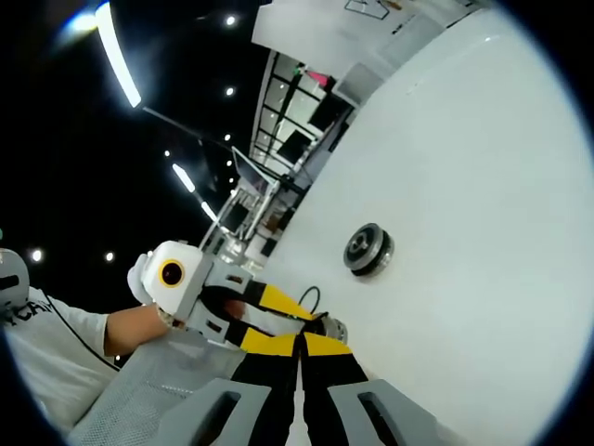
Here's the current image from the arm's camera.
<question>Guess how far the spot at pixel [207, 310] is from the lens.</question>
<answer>6.7 in</answer>
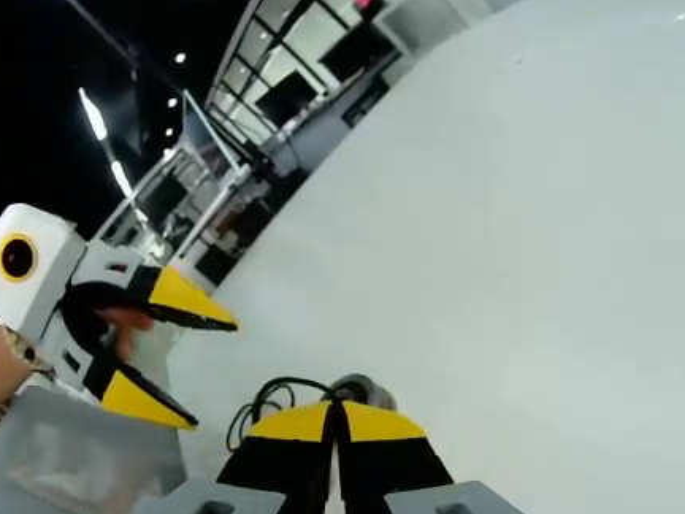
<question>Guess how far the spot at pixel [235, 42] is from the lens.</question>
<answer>138.6 in</answer>
